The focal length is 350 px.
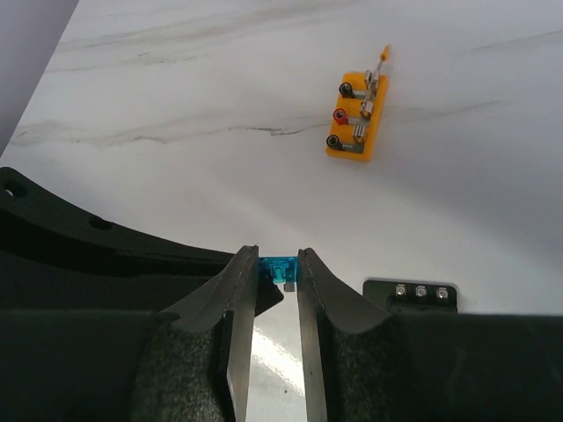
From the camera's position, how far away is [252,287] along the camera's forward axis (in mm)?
129

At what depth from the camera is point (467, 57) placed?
0.929ft

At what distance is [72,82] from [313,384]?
0.52 meters

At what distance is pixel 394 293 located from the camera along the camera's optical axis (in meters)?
0.28

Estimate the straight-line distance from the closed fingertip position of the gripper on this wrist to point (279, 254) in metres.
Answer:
0.17

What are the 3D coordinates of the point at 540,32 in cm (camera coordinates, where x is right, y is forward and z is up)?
(20.0, 26.6, 14.0)

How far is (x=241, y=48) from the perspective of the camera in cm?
36.7

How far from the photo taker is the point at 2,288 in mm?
105

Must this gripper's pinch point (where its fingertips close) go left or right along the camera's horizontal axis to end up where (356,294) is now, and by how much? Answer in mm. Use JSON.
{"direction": "right", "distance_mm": 25}

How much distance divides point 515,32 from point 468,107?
68mm

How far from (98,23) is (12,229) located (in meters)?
0.45

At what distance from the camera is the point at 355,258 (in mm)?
294

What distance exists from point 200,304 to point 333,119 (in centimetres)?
26.5

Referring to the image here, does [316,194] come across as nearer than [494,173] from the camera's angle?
No

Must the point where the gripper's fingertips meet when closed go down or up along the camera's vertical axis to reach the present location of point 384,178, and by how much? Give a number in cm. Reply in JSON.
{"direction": "up", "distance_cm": 4.7}

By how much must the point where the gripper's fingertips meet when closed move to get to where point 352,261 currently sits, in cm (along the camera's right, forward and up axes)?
(6.4, 14.6, -2.3)

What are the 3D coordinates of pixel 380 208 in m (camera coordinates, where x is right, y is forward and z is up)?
(0.081, 0.292, 0.004)

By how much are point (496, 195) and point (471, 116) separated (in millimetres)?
67

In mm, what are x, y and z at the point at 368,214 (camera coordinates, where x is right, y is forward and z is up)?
(72, 295, -1)

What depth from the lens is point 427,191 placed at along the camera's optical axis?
0.921ft

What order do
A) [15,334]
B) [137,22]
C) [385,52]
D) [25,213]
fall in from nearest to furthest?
[15,334] < [25,213] < [385,52] < [137,22]

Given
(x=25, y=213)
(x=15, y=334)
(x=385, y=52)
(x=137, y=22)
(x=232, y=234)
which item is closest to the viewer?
(x=15, y=334)

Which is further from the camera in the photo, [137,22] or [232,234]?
[137,22]

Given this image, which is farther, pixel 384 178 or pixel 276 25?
pixel 276 25

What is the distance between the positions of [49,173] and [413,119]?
0.45 m

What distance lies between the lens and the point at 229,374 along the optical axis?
8.0 centimetres

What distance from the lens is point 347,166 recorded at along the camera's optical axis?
0.31 metres
